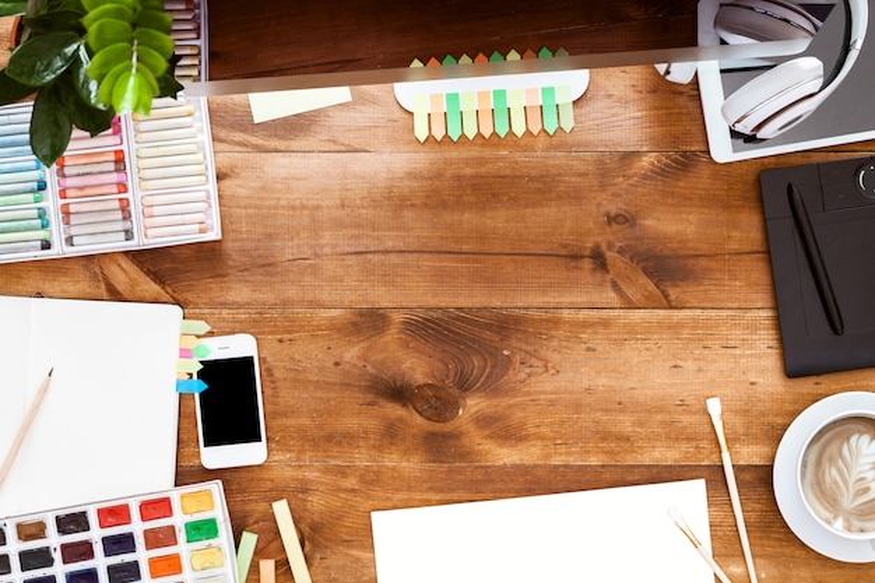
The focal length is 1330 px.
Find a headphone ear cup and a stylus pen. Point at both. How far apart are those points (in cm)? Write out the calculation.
Headphone ear cup: pixel (775, 98), depth ≈ 114.6 cm
Stylus pen: pixel (815, 259), depth ≈ 123.5 cm
Gap across the image ≈ 14.9 cm
Depth gap = 123.5 - 114.6 = 8.9 cm
Total distance = √(gap across the image² + depth gap²) = √(14.9² + 8.9²) = 17.4 cm
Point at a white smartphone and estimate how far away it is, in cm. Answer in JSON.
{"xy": [231, 404], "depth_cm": 125.4}
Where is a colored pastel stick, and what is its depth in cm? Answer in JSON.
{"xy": [90, 168], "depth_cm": 123.5}
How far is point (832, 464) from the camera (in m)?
1.214
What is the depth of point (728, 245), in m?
1.253
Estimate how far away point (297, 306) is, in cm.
126.5
